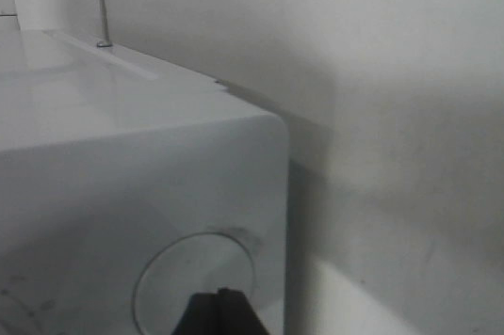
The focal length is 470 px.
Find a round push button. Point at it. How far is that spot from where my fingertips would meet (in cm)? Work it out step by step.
Where the fingertips would meet: at (215, 326), depth ≈ 12.0 cm
Round push button: at (185, 279), depth ≈ 12.2 cm
Ahead = object depth − fingertip depth = 12.2 − 12.0 = 0.2 cm
Right of the fingertips ≈ -0.8 cm
Down from the fingertips ≈ -1.1 cm
Straight-line distance = √(ahead² + right² + down²) = √(0.2² + (-0.8)² + (-1.1)²) = 1.4 cm
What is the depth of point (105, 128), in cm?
10.9
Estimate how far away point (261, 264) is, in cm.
13.2
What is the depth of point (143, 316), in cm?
12.1
